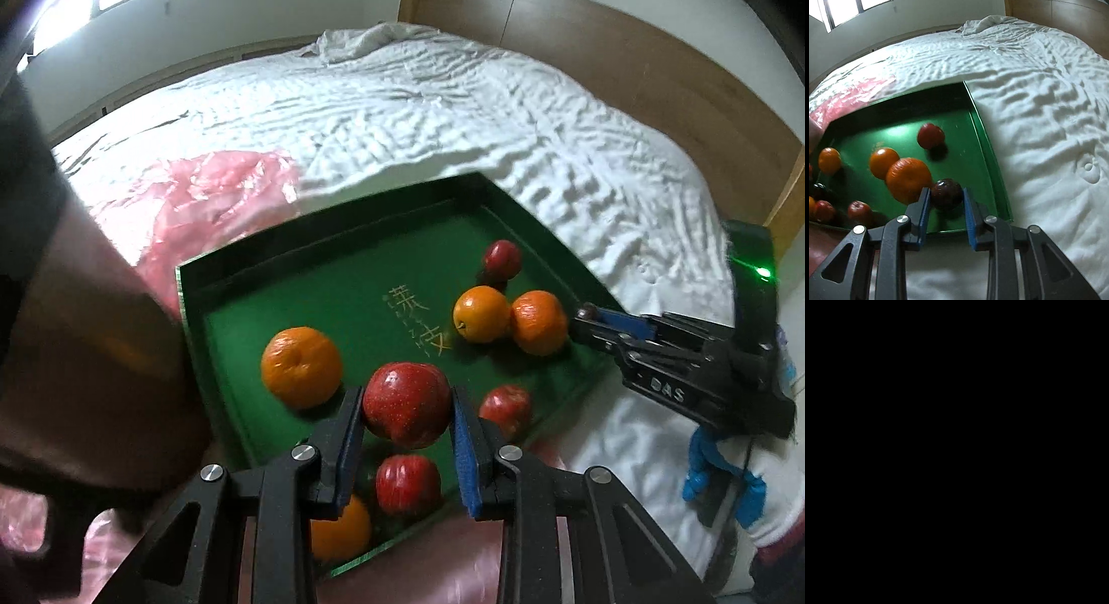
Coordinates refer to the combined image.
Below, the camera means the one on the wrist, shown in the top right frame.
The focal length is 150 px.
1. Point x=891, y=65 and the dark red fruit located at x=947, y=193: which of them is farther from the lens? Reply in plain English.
Looking at point x=891, y=65 and the dark red fruit located at x=947, y=193, the one further back is point x=891, y=65.
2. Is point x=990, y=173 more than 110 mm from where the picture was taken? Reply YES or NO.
YES.
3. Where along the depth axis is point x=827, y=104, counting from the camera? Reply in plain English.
In camera coordinates, point x=827, y=104 has a depth of 33.7 cm.
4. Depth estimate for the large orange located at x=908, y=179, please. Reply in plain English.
The estimated depth of the large orange located at x=908, y=179 from the camera is 12.1 cm.
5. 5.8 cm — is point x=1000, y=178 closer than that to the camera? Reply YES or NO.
NO.
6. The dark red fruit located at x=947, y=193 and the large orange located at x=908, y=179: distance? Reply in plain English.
Taking depth into account, the dark red fruit located at x=947, y=193 and the large orange located at x=908, y=179 are 3.8 cm apart.
